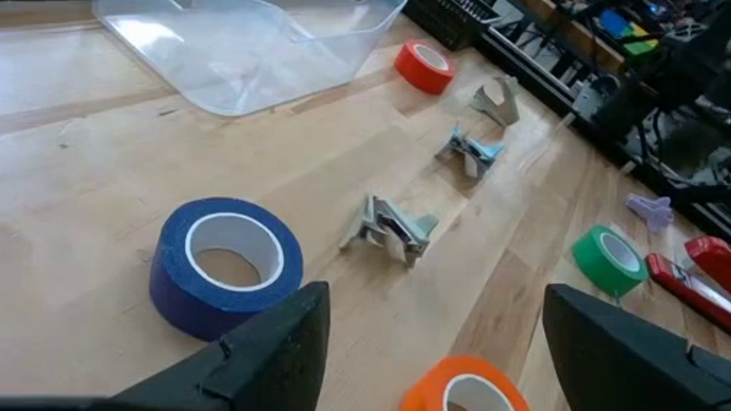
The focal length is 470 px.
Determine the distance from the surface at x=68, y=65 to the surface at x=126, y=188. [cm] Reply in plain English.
The distance of the surface at x=68, y=65 from the surface at x=126, y=188 is about 9.6 centimetres.

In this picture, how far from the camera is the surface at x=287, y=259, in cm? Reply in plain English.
From the viewpoint of this photo, the surface at x=287, y=259 is 21.9 centimetres away.

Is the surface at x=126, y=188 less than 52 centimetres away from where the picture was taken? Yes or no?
yes

